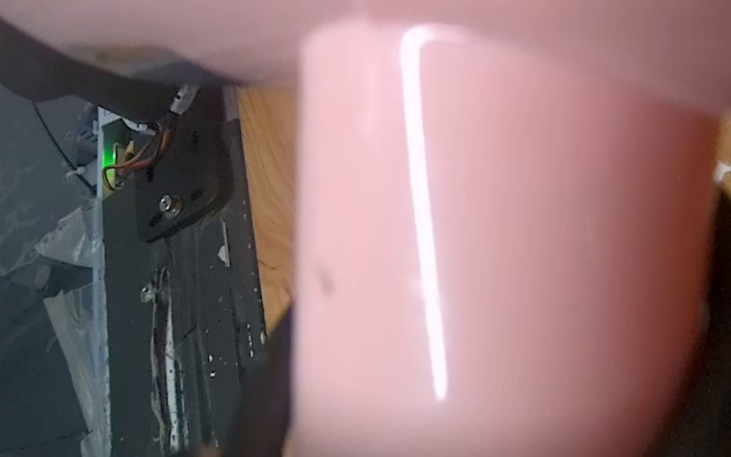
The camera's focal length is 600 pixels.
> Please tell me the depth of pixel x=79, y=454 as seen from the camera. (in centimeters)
Estimated at 39.4 cm.
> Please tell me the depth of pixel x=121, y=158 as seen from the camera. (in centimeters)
Estimated at 44.4 cm.
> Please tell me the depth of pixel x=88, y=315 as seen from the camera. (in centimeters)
Estimated at 42.3 cm.
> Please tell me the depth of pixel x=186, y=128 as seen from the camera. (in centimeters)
Estimated at 40.8 cm.
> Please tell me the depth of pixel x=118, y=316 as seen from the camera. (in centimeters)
Estimated at 40.6 cm.
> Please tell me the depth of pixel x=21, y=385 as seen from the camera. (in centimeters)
Estimated at 44.5 cm.
